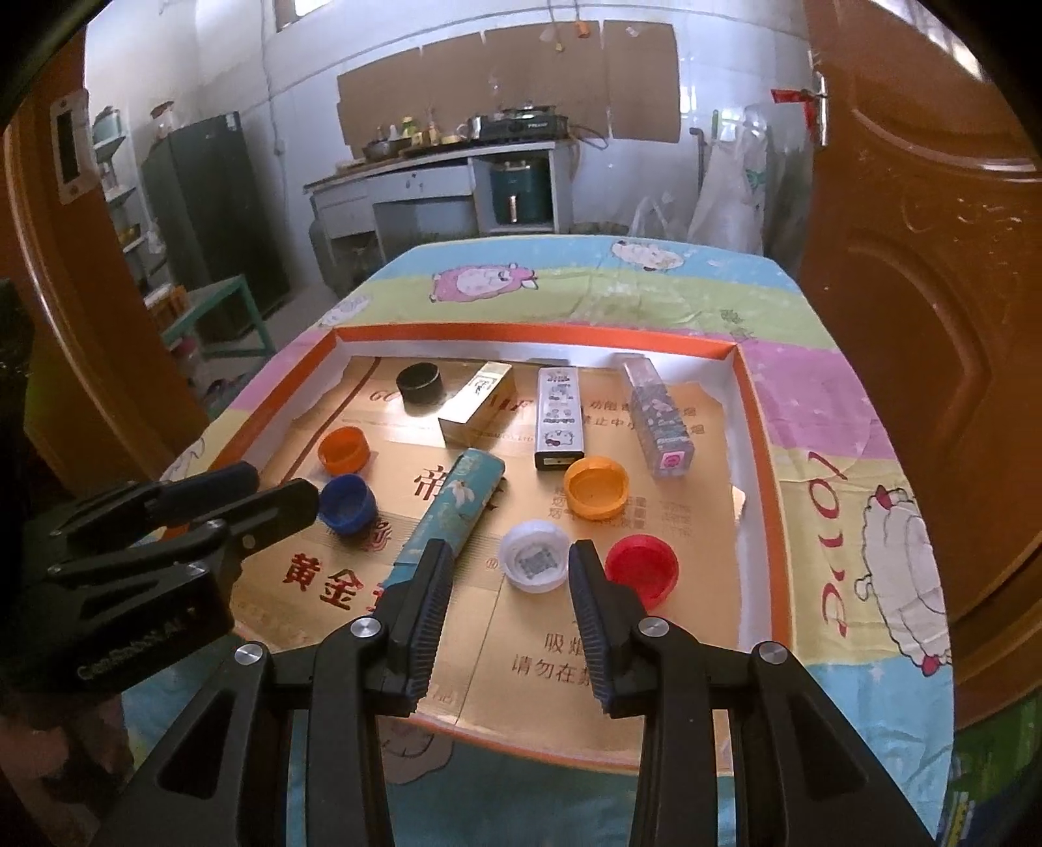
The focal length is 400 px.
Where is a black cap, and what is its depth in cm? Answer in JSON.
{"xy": [421, 386], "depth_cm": 25.2}
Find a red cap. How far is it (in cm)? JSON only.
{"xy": [642, 563], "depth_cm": 15.3}
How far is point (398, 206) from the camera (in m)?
1.63
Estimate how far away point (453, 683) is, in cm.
13.5
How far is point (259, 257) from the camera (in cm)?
206.8
